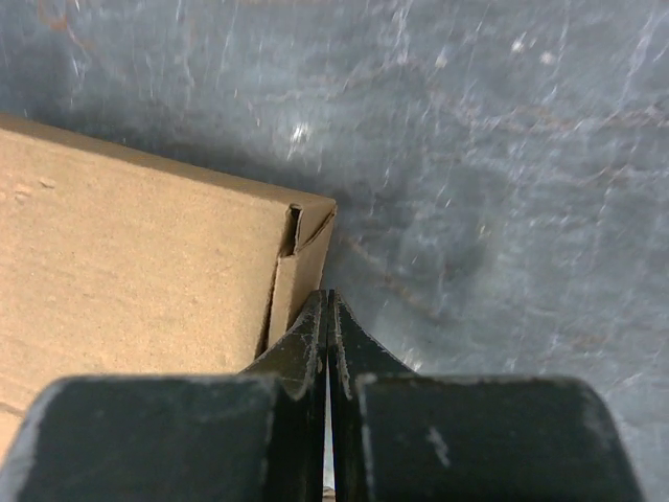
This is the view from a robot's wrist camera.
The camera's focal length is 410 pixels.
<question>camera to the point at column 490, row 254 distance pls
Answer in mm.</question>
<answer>157 millimetres.</answer>
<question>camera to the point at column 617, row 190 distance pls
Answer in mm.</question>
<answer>142 millimetres.</answer>
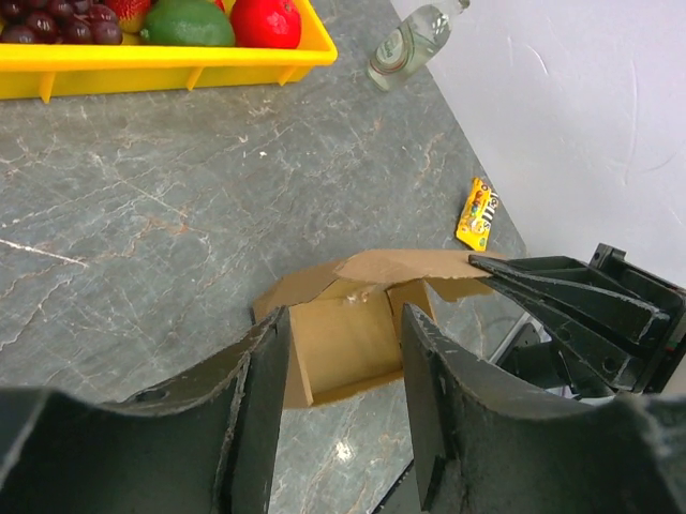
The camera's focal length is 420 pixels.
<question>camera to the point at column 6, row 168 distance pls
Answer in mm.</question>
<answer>283 millimetres.</answer>
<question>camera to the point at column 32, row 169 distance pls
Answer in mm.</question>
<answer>292 millimetres.</answer>
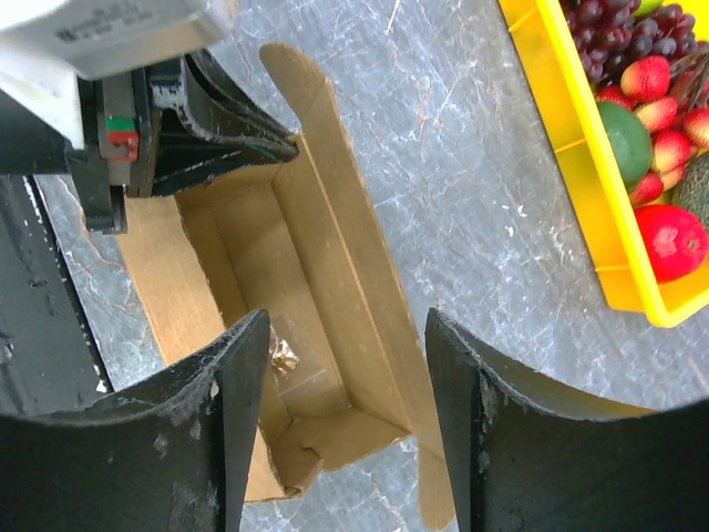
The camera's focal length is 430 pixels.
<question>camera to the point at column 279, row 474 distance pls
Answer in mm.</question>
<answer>235 millimetres.</answer>
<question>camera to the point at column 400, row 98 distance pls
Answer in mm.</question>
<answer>376 millimetres.</answer>
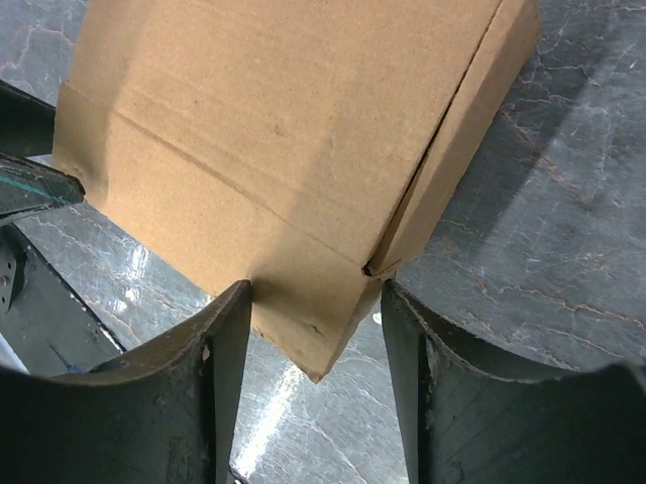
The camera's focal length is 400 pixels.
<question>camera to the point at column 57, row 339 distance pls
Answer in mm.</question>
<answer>345 millimetres.</answer>
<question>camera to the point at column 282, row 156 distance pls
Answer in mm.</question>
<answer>135 millimetres.</answer>
